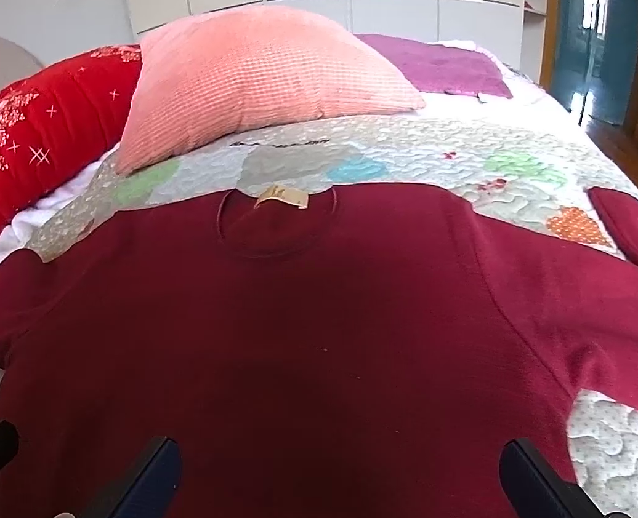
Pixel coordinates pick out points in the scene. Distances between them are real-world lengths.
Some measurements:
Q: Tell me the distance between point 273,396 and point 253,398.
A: 0.010 meters.
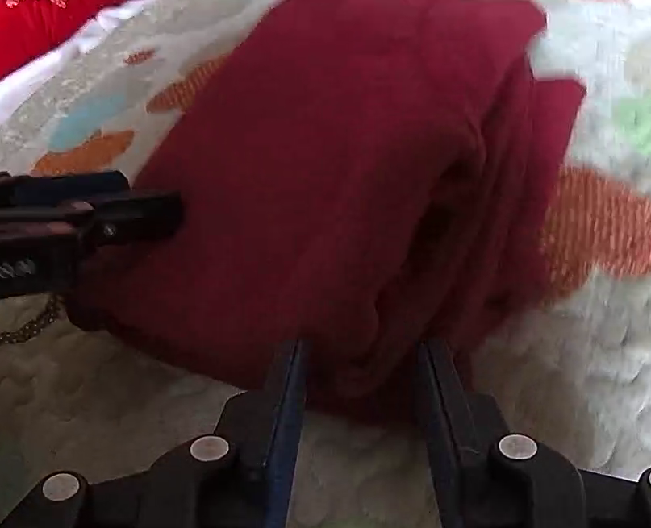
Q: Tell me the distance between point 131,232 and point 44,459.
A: 0.106 meters.
